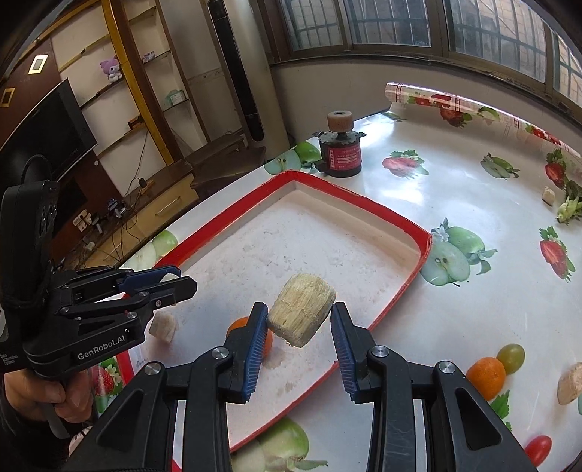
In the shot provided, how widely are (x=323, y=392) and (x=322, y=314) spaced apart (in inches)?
3.26

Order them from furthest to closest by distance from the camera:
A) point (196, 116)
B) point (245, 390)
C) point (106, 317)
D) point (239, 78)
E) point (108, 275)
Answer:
1. point (196, 116)
2. point (239, 78)
3. point (108, 275)
4. point (106, 317)
5. point (245, 390)

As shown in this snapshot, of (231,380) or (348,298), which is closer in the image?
(231,380)

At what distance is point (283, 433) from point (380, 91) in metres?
1.55

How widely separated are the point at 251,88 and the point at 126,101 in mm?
1028

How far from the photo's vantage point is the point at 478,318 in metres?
0.14

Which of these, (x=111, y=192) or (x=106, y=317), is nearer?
(x=106, y=317)

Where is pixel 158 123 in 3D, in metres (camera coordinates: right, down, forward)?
(-1.073, -0.924, 1.479)

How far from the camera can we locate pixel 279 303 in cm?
11.2

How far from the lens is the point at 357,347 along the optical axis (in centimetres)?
7.6

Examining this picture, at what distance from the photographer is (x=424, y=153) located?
1.063ft

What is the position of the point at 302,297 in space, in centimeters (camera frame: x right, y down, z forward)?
(0.6, 3.0, 10.9)

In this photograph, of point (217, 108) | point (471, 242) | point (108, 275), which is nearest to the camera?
point (108, 275)

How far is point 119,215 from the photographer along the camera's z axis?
1364 mm

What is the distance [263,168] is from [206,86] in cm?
193.8

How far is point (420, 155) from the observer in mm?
321

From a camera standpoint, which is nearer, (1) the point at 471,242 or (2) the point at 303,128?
(1) the point at 471,242

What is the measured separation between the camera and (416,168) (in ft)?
0.98

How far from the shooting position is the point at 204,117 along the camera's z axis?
1.76m

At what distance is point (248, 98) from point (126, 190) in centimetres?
129.1

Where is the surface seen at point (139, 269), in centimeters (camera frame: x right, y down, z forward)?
(-20.9, 4.2, 26.5)

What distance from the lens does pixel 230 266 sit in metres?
0.24

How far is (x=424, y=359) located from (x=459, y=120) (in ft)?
1.57
